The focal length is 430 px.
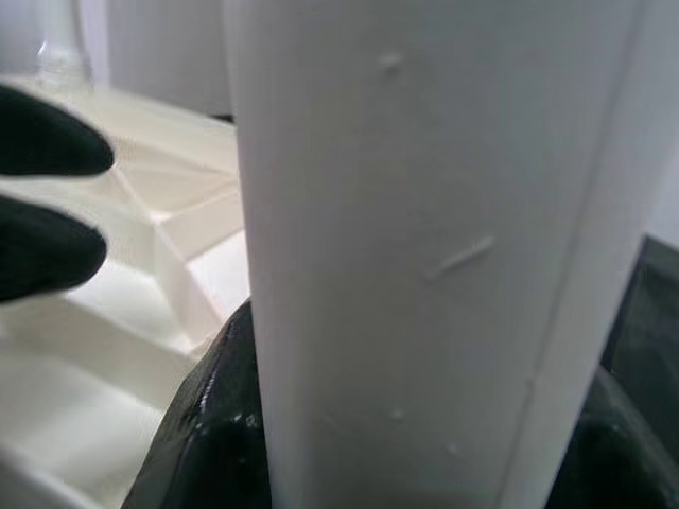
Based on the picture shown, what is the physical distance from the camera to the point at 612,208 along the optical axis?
0.048m

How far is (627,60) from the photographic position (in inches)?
1.63

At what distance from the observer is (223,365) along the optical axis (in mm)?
62

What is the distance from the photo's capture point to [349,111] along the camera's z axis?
0.146ft

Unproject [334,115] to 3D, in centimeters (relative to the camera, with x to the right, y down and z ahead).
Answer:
(0.0, -1.4, 4.5)

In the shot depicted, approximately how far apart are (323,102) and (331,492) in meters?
0.050

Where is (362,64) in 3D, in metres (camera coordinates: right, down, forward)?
(0.002, -0.018, 0.042)

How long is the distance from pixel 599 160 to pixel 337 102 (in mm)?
28

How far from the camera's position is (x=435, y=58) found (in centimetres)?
4.1

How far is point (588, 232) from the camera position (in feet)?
0.159

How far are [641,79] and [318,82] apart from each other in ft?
0.106

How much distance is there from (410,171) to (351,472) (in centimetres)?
3.9

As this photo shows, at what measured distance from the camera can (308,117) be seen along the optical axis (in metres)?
0.046

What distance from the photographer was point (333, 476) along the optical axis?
56 mm

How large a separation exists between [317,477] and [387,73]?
51 millimetres

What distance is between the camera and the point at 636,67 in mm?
42

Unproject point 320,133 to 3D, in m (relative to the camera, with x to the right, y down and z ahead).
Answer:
(-0.002, -0.012, 0.046)
